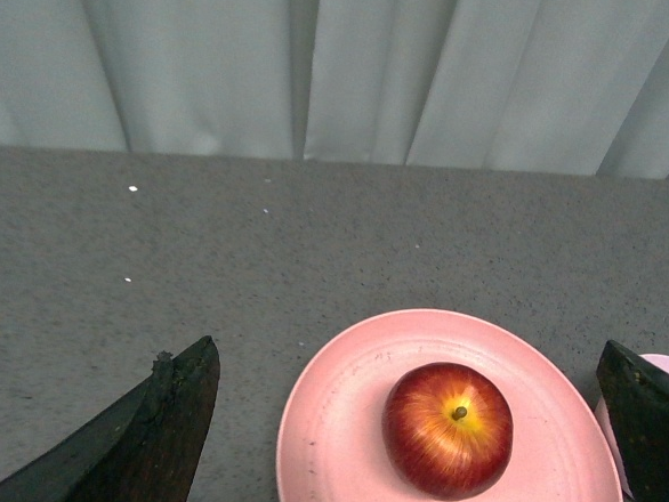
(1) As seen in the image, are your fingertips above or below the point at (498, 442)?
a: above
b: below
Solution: a
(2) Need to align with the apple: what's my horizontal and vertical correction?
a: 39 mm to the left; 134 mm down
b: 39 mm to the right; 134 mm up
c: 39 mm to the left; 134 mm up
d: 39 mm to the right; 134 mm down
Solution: d
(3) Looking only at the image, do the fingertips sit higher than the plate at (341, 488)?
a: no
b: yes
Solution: b
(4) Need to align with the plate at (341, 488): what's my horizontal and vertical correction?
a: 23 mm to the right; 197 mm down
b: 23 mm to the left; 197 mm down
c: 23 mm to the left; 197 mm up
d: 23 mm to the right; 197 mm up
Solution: b
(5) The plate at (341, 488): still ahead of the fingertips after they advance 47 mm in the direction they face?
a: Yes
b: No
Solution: a
